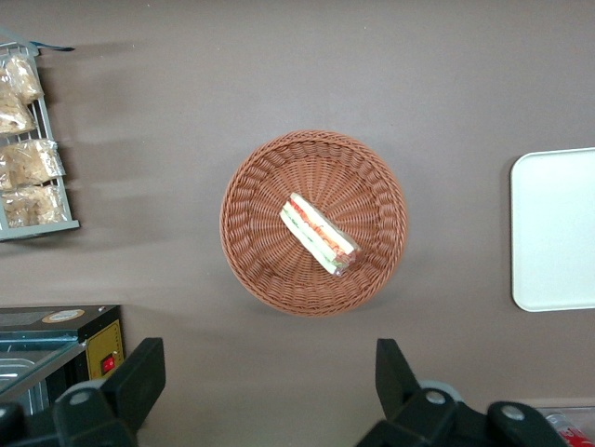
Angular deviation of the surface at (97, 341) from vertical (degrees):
1°
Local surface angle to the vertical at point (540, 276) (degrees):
90°
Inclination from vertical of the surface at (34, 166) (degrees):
74°
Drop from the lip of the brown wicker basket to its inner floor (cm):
4.6 cm
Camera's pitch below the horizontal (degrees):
83°
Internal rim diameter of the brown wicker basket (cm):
27.6 cm
